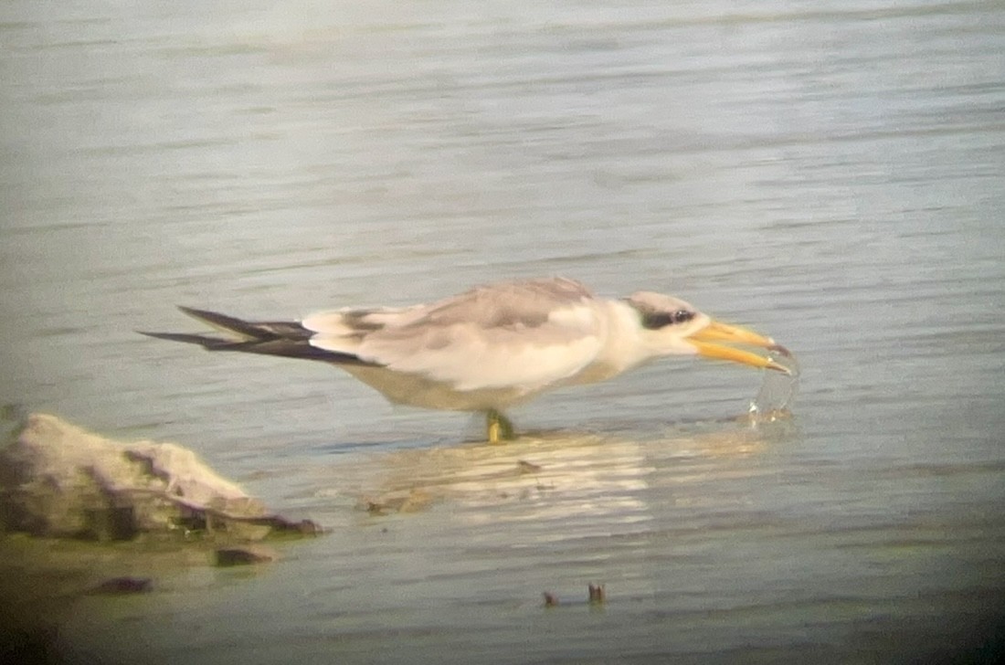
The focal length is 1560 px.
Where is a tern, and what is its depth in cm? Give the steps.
Location: (494, 343)
Edge pixels: (142, 332), (781, 348)
Span in the image = √((781 − 142)² + (348 − 332)²) = 639 px
Physical span ≈ 40.0 cm
Depth = focal length × physical span / span in the image = 1560 × 40.0 / 639 = 97.7 cm
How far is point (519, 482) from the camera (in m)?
1.007
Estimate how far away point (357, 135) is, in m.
0.929
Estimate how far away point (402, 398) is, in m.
0.984
